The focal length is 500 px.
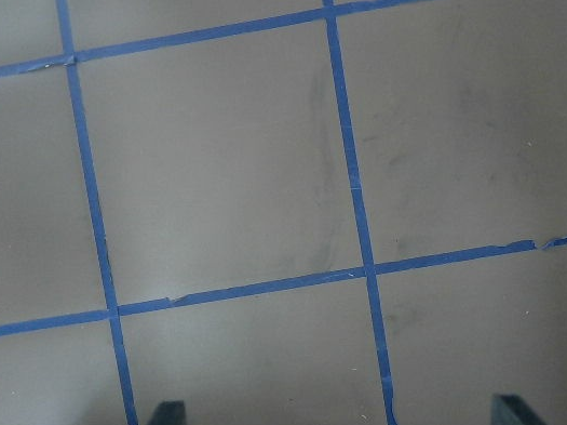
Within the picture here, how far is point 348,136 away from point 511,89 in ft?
0.51

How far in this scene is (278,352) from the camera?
46.9 centimetres

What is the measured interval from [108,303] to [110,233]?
2.63 inches

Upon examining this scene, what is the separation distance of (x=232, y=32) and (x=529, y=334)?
393 millimetres

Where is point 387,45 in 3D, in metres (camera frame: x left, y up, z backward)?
(-0.095, 0.152, -0.457)

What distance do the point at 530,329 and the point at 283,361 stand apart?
0.23 meters

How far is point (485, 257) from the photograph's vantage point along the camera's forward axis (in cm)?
45.6

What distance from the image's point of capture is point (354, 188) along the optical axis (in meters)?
0.46

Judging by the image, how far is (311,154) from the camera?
463 mm

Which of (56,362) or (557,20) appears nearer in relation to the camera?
(557,20)

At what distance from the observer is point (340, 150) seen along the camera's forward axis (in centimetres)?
46.1

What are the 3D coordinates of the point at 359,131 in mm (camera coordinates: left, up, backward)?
(-70, 75, -460)

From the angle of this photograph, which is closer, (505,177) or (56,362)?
(505,177)

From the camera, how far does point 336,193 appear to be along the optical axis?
462 mm

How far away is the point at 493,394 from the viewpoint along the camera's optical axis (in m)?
0.46

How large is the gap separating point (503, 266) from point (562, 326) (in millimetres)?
78

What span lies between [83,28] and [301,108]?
21.6cm

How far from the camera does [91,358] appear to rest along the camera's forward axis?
0.48 metres

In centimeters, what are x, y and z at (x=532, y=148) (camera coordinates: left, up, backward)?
(-22.9, 5.9, -45.1)

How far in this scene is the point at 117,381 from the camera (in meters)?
0.48
